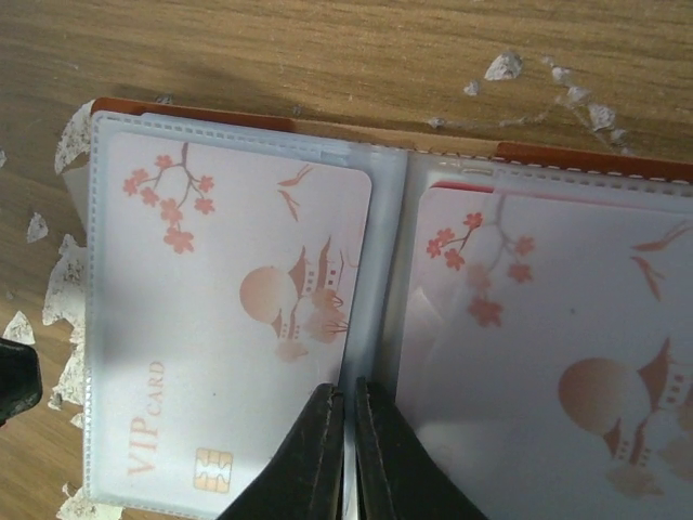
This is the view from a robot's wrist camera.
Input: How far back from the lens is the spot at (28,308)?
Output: 5.5 in, roughly.
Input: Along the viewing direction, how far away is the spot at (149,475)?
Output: The spot at (149,475) sits about 4.1 in away.
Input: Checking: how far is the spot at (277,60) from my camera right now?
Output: About 3.8 in.
